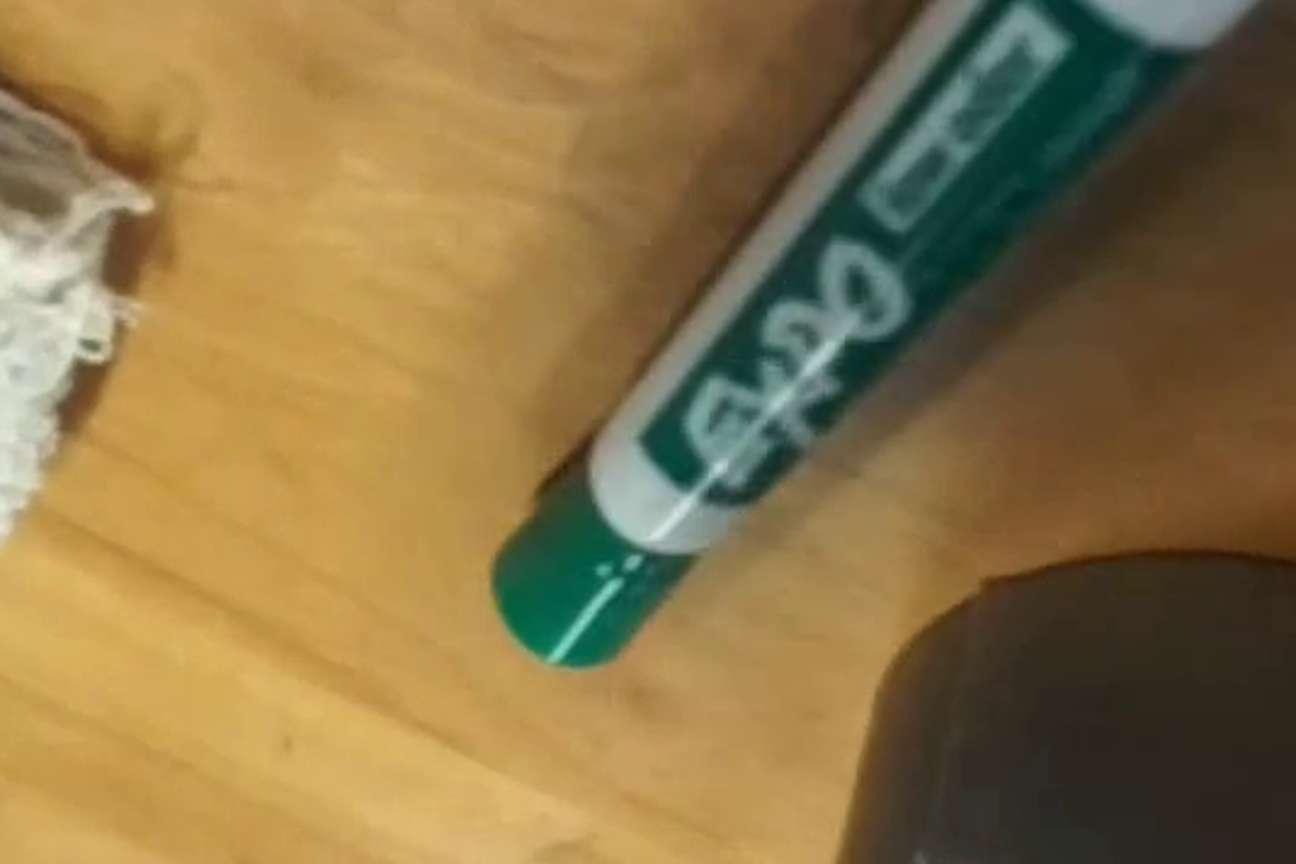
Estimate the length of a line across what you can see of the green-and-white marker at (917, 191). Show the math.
Real size ≈ 1.6 cm
Opposite edges: (843, 117), (991, 264)
Apparent size = √((991 - 843)² + (264 - 117)²) = 209 px
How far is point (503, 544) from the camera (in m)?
0.197
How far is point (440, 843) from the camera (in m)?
0.281
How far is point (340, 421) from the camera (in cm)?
20.3
